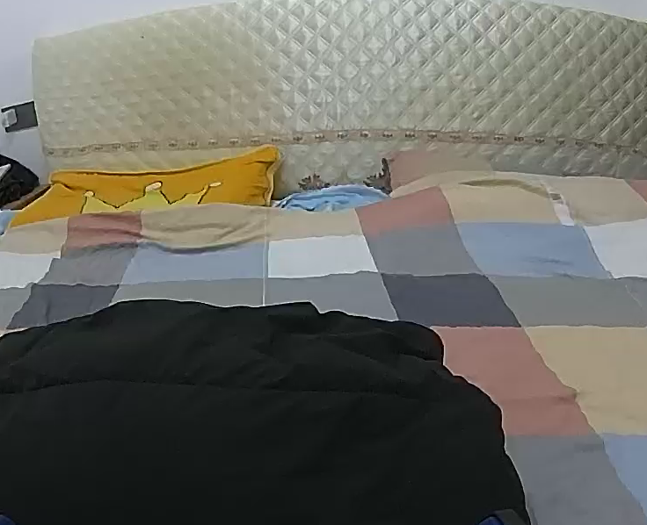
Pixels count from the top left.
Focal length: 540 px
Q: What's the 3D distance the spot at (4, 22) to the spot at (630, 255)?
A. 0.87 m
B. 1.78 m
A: B.
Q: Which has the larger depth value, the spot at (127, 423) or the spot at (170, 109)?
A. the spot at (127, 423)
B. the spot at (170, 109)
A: B.
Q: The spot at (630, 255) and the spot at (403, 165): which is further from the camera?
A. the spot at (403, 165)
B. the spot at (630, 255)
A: A.
